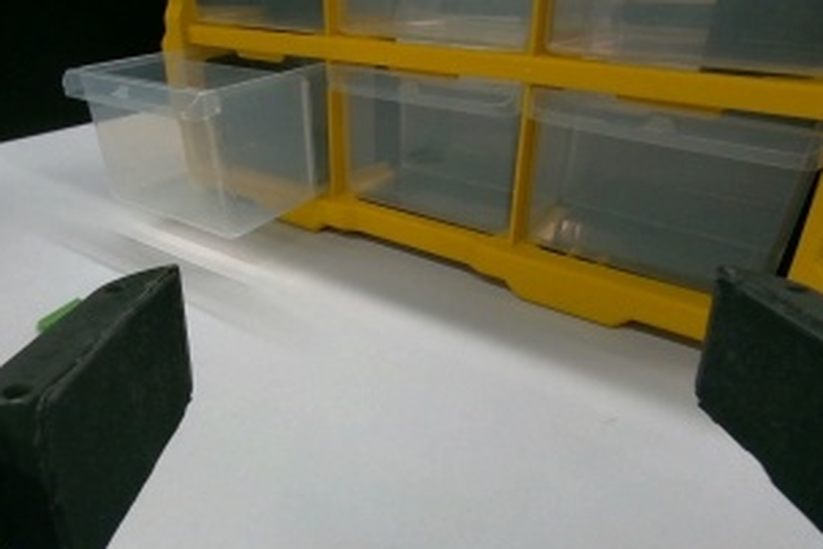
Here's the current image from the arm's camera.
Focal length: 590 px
In camera coordinates, the cabinet has a depth of 10.0in.
The true width of the drawer is 5.3in.
The distance from the camera to the drawer comes out to 11.6in.
Taking depth into account, the cabinet near (x=574, y=80) and the drawer near (x=196, y=139) are 7.2in apart.
